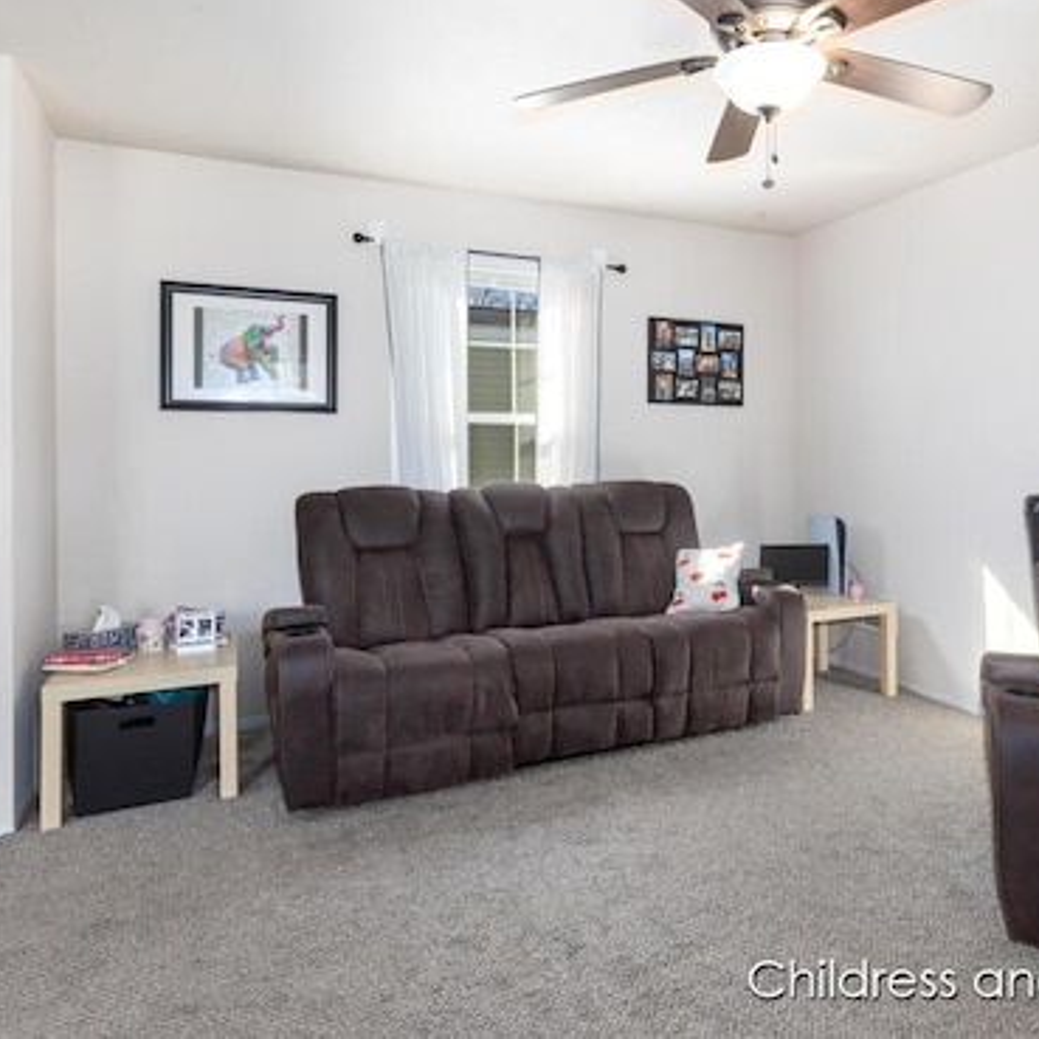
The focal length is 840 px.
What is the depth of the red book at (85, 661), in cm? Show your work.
Endpoints: (42, 662), (129, 657)
Actual size ~ 29.4 cm
Size in pixels = sqrt((129 - 42)**2 + (662 - 657)**2) = 87 px
Distance from the camera = focal length * actual size / size in pixels = 840 * 29.4 / 87 = 283.9 cm
